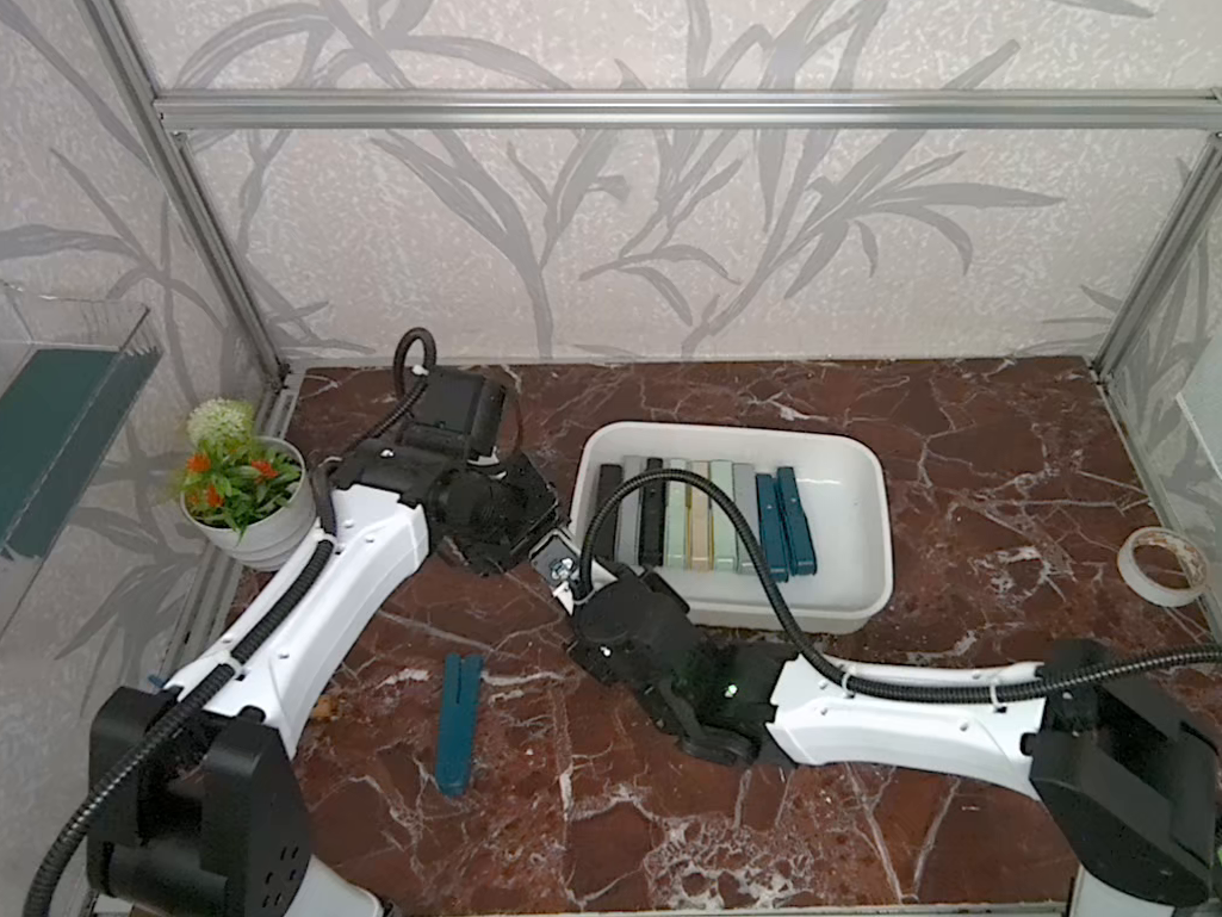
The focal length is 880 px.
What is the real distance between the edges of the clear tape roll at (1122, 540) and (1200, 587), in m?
0.10
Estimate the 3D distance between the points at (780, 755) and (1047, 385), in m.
0.82
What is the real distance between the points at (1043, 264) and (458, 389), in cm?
84.6
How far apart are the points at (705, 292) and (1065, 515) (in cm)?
53.5
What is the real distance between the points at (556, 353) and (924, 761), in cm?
84.8
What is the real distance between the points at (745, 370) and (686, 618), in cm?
65.4
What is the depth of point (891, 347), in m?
1.26
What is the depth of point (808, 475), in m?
1.09
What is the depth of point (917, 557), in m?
1.04
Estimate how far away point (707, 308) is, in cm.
120.5
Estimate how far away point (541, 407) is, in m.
1.19
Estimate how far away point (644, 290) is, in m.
1.18
